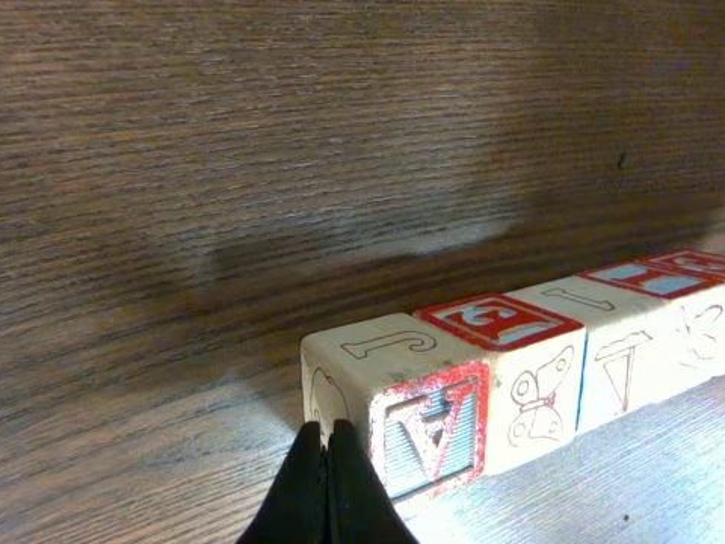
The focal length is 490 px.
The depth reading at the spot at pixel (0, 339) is 81 millimetres.
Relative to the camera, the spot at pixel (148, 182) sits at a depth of 89 millimetres.
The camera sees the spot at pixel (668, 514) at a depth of 242 millimetres.
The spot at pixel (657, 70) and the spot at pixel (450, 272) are 100 millimetres apart.
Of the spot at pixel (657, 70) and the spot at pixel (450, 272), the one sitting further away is the spot at pixel (657, 70).
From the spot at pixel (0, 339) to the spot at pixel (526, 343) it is 101 millimetres.
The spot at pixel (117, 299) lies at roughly 90 millimetres from the camera.
